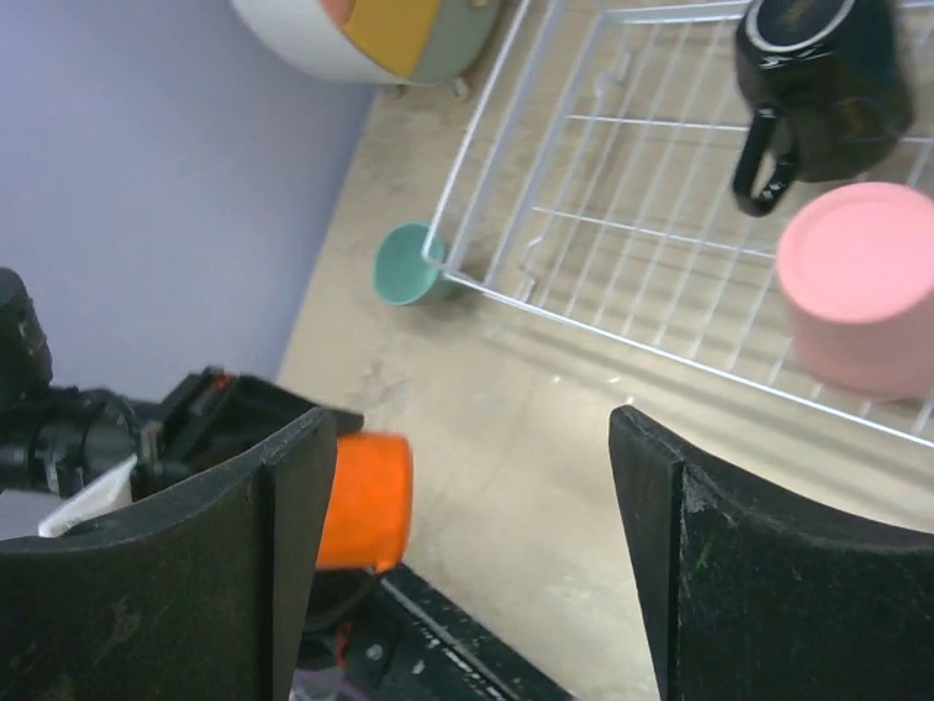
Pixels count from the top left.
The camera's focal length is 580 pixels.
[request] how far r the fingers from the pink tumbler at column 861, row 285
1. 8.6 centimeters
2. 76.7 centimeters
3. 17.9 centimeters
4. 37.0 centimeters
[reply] 3
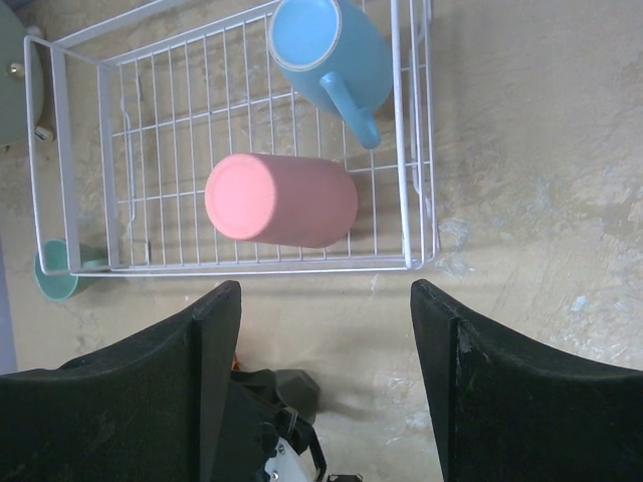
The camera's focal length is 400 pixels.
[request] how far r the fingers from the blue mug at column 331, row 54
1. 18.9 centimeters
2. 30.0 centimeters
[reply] 1
